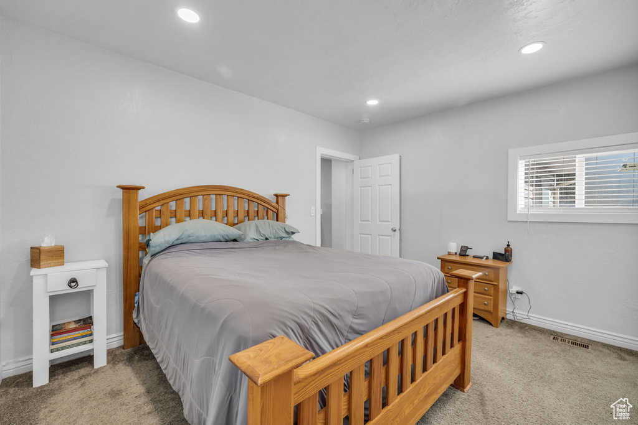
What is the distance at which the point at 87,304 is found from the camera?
7.32ft

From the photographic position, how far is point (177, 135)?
2.70 metres

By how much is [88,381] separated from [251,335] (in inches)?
69.7

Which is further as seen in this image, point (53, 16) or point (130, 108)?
point (130, 108)

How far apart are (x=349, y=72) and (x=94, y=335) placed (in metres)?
2.92

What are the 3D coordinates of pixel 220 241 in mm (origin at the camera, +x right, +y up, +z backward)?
(-871, -260, -2543)

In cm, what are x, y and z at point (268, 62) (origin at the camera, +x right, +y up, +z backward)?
(-44, 130, -248)

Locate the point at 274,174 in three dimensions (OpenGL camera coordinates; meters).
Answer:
(-0.54, 0.46, -3.48)

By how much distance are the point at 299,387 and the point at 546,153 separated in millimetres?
3318

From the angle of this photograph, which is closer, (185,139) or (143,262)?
(143,262)

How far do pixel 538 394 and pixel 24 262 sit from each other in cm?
353

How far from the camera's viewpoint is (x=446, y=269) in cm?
326

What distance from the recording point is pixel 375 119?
3967 millimetres

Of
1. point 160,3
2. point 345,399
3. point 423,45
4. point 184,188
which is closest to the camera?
point 345,399

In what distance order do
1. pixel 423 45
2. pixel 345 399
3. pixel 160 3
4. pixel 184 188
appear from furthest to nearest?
1. pixel 184 188
2. pixel 423 45
3. pixel 160 3
4. pixel 345 399

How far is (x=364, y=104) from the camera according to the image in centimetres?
343

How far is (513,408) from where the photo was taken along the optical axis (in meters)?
1.66

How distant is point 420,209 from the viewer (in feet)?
12.7

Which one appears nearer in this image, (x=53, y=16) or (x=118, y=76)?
(x=53, y=16)

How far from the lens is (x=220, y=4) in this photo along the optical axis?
1.78 metres

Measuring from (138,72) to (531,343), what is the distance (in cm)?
416

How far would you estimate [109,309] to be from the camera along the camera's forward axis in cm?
234

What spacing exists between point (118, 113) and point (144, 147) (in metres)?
0.31
